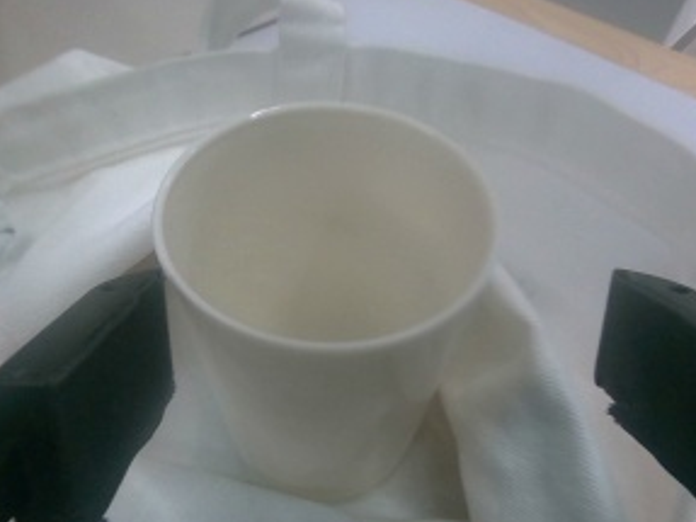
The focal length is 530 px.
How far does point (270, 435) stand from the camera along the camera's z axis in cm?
12.5

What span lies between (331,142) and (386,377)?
0.062 m

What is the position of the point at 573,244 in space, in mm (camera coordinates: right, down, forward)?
(79, -6, 187)

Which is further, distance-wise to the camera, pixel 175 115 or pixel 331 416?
pixel 175 115

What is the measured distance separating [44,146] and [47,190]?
1.4 cm

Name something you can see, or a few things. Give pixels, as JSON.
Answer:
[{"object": "cup", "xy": [328, 292]}]

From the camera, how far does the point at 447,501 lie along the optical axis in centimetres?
15.8

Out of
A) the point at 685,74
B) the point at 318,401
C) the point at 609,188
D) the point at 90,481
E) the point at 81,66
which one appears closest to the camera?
the point at 90,481

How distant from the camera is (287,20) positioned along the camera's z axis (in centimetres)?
17.7

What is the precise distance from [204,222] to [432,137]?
0.058 metres

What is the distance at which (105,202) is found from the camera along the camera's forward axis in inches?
6.55

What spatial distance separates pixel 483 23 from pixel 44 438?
0.404 meters

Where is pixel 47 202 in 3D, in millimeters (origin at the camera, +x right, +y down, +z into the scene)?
(-97, -19, 167)

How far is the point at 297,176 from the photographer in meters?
0.138

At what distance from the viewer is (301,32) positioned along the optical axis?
17.9 cm

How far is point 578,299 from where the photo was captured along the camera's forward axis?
18.6cm

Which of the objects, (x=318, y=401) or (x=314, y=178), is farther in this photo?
(x=314, y=178)

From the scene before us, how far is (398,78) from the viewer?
0.186 meters
